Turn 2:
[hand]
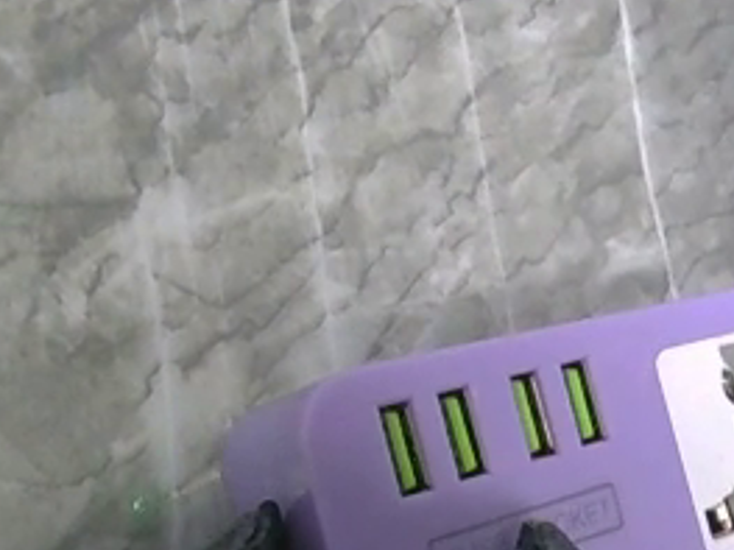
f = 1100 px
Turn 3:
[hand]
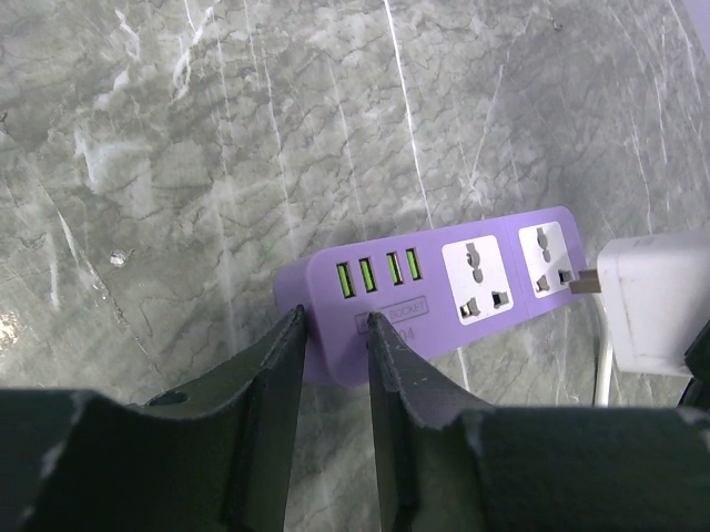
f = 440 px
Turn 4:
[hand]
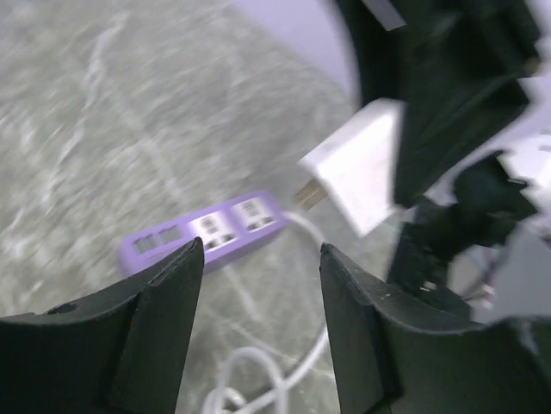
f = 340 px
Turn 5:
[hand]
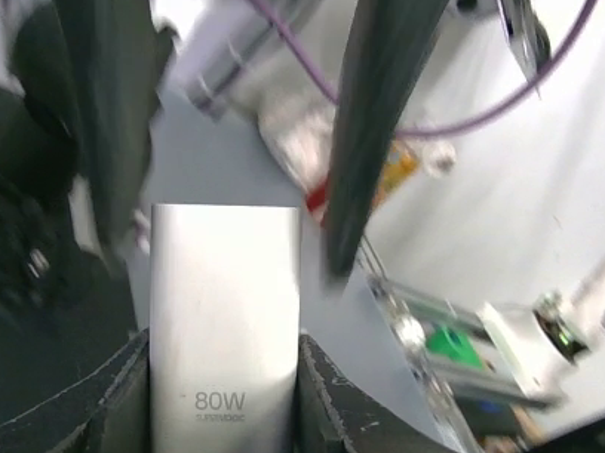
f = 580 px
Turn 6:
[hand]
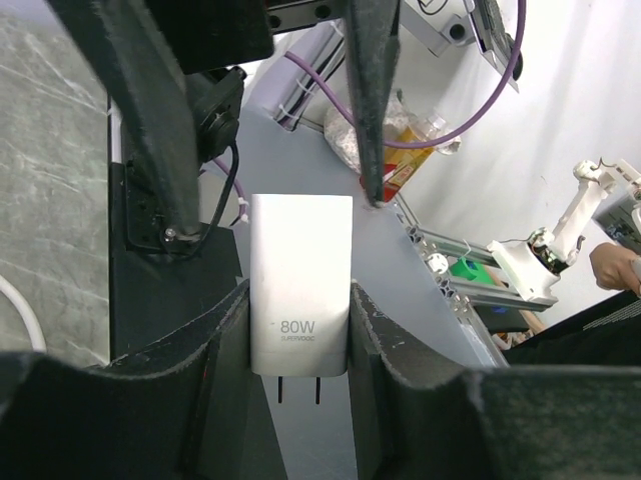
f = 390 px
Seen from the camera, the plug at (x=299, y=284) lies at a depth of 0.117 m.
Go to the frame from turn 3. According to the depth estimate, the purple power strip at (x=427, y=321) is 0.165 m from the camera.
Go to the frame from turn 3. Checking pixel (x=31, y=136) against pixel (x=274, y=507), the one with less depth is pixel (x=274, y=507).
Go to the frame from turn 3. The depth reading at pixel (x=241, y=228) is 0.167 m.
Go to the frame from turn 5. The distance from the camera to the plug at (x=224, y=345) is 0.115 m.
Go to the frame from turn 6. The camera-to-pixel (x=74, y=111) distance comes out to 0.423 m.
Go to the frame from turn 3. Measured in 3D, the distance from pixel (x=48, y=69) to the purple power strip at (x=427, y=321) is 0.158 m.
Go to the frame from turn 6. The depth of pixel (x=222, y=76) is 0.328 m.
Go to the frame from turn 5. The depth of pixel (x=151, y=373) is 0.115 m.
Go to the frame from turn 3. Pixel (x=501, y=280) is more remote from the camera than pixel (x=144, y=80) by 0.031 m.
